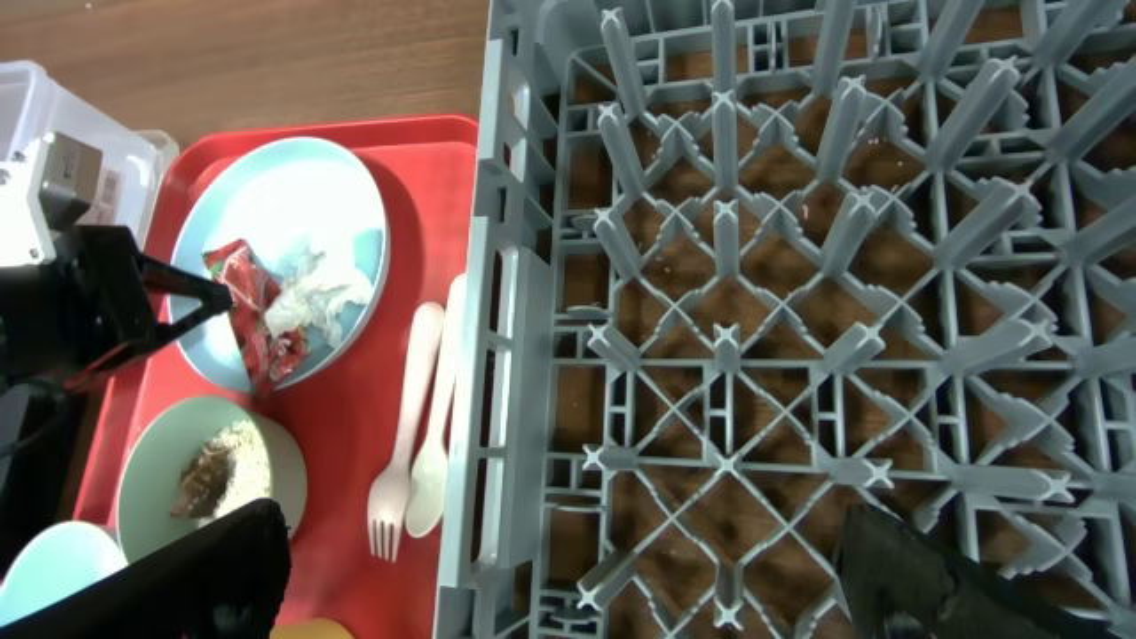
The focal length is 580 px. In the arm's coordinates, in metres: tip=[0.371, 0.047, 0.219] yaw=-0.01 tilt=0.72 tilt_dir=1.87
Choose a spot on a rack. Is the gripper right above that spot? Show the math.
Rack: pixel (746, 268)
Where the gripper would land: (671, 485)
Offset right in the picture ≈ 0.046 m
Offset up in the picture ≈ 0.113 m
Picture right, in the arm's axes = (cos(yaw), sin(yaw)) = (cos(-0.01), sin(-0.01)) = (1.000, -0.010)
Picture up, in the arm's axes = (-sin(yaw), cos(yaw)) = (0.010, 1.000)
Move = offset right × picture right + offset up × picture up = 0.046 × (1.000, -0.010) + 0.113 × (0.010, 1.000) = (0.047, 0.113) m
Goal = tip + move = (0.371, 0.047) + (0.047, 0.113) = (0.418, 0.160) m
Distance to move = √(0.047² + 0.113²) = 0.122 m
Lined up (within 0.02 m)? 0.122 ≥ 0.02, so no
